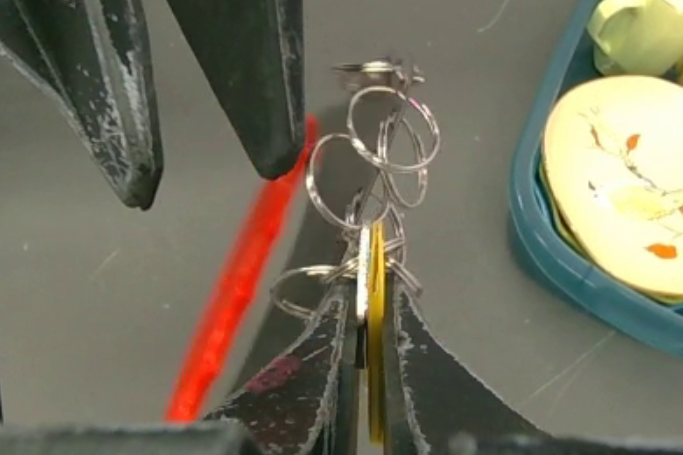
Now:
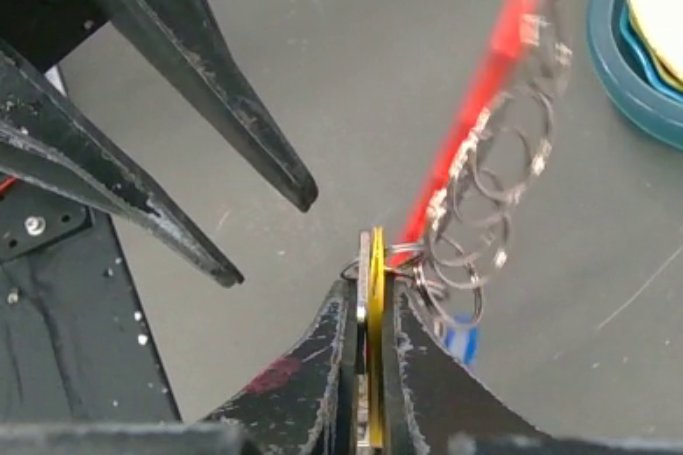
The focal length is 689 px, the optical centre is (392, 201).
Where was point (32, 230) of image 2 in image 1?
out of view
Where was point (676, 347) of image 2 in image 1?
out of view
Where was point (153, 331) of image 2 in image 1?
out of view
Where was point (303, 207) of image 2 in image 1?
moved
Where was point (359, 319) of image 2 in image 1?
on the gripper
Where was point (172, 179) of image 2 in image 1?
[64, 202]
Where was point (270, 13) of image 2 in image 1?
hidden
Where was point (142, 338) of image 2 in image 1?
out of view
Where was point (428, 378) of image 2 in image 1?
on the gripper
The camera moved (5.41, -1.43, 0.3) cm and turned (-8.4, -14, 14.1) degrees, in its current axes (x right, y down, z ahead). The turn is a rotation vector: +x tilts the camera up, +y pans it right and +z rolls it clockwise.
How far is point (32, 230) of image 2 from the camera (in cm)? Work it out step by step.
Same point in image 1: out of view, so can't triangulate
Depth by eye ≈ 48.7 cm
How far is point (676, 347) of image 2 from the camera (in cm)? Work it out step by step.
Same point in image 1: out of view, so can't triangulate
Depth by eye ≈ 43.1 cm
